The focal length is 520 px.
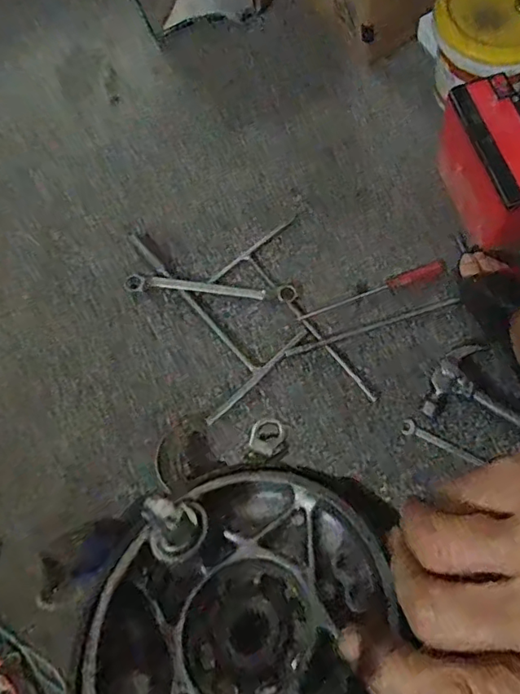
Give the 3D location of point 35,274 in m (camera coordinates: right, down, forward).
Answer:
(-0.343, -0.119, 0.859)

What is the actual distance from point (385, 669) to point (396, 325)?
58.5cm

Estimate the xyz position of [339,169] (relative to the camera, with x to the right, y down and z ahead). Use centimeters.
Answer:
(12.9, -29.1, 81.4)

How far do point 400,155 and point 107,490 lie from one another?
65.3cm

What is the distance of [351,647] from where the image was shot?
0.197 metres

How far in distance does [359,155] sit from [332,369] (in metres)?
0.363

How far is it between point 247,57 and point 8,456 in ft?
2.395

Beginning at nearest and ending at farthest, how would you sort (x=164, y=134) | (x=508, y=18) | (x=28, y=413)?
1. (x=508, y=18)
2. (x=28, y=413)
3. (x=164, y=134)

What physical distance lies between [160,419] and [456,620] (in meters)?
0.629

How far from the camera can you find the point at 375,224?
0.778m

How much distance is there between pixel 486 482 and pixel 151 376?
2.111ft

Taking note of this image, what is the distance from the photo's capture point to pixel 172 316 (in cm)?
79.2

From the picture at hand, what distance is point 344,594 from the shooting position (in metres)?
0.221

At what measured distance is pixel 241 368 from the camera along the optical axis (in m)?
0.754

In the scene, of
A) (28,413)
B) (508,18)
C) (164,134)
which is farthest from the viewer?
(164,134)

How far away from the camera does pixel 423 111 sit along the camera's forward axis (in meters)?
0.795

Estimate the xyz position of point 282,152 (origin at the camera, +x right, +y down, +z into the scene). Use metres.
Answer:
(0.037, -0.325, 0.835)

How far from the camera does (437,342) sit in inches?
28.12

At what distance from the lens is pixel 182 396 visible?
770mm

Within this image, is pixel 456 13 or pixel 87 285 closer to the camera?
pixel 456 13

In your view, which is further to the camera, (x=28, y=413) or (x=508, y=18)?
(x=28, y=413)

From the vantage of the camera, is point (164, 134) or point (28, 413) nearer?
point (28, 413)

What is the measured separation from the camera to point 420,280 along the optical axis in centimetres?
72.9
